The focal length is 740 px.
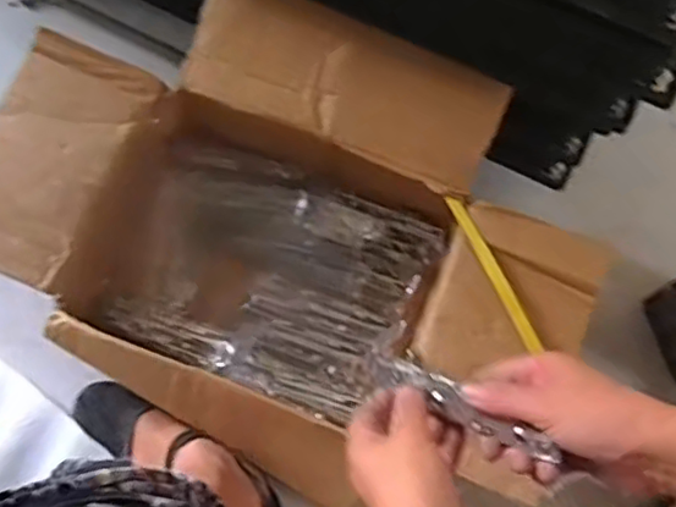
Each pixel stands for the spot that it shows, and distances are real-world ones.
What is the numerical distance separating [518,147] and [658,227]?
0.813ft

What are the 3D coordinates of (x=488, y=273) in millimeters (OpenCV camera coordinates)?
(150, 19, 761)

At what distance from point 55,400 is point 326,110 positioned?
43.2 cm

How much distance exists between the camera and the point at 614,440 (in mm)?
442

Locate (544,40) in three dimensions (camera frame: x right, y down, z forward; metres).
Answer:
(0.178, -0.185, 0.649)

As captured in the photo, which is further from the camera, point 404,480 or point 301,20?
point 301,20

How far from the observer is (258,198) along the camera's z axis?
878 mm

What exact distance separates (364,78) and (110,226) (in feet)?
1.08

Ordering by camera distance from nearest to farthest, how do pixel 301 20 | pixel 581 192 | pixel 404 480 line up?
pixel 404 480, pixel 301 20, pixel 581 192

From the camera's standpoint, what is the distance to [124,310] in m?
0.83

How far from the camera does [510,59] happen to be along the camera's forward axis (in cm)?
69.4

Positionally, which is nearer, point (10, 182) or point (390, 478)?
point (390, 478)

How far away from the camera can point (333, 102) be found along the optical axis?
80.6cm

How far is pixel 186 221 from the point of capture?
0.85 meters

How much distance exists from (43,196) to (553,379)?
1.715 feet

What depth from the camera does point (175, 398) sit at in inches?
28.83

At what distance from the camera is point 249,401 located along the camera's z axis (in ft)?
2.34

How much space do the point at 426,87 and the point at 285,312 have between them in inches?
11.74

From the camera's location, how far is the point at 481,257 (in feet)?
2.51

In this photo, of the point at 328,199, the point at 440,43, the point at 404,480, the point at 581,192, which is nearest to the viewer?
the point at 404,480

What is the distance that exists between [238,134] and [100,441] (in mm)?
387

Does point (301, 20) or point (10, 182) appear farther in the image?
point (301, 20)

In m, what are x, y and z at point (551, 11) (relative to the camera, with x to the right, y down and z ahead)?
(0.174, -0.199, 0.613)
